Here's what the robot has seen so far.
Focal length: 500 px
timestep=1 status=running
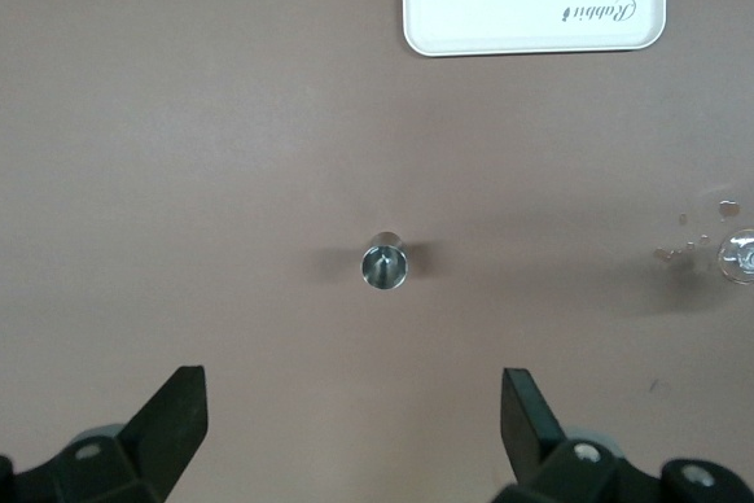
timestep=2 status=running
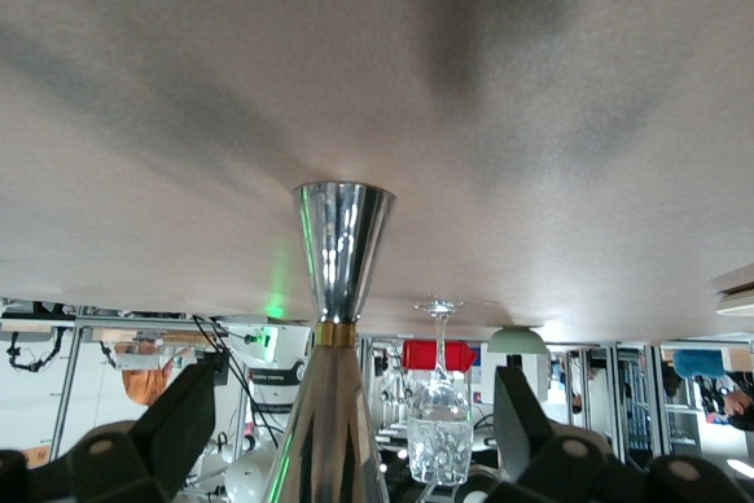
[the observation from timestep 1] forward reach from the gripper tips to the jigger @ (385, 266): 35.4cm
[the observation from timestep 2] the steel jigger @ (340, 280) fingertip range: 4.0cm
